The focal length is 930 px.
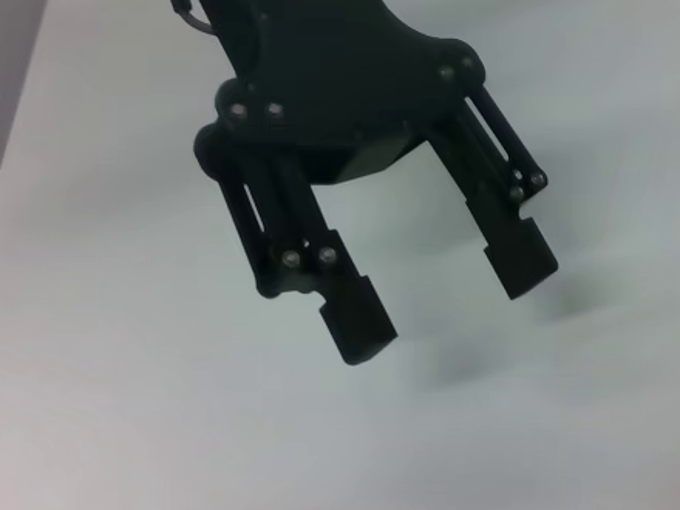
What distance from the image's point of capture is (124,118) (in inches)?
19.76

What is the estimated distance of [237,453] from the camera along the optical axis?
315mm

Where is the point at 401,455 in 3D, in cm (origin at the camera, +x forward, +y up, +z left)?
(29.6, -6.3, -1.9)

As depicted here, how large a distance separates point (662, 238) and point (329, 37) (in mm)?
160

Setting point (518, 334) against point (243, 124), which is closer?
point (243, 124)

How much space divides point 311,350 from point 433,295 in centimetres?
4.9

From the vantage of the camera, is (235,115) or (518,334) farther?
(518,334)

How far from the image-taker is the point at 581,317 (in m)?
0.317

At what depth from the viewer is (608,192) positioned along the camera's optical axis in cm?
36.0

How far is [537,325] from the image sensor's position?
0.319m

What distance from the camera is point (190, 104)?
49.5 centimetres

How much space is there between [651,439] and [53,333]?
23.5 cm

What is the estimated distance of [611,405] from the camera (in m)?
0.287

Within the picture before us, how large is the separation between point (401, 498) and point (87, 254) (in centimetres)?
20.1

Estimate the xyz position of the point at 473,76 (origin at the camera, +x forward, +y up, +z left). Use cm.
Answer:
(24.9, 4.8, -3.6)

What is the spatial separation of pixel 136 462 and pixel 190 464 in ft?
0.066

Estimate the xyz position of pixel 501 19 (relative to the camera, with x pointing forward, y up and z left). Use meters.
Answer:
(0.479, 0.122, -0.084)

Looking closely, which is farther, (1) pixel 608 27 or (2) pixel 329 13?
(1) pixel 608 27

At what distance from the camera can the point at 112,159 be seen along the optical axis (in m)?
0.474

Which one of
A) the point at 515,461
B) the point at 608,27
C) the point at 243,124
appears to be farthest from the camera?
the point at 608,27

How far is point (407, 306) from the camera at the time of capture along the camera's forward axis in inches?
13.49

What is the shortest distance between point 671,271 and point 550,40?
0.171 m

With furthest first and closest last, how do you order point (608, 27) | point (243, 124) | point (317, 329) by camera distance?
point (608, 27), point (317, 329), point (243, 124)
